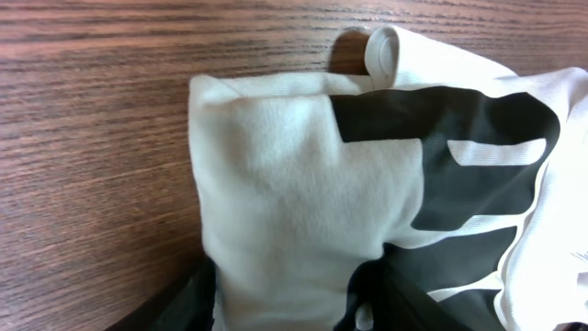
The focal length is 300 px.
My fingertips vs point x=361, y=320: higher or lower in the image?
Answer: higher
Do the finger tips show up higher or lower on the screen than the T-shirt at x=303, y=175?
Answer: lower
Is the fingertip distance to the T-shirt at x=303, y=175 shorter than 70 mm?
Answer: yes
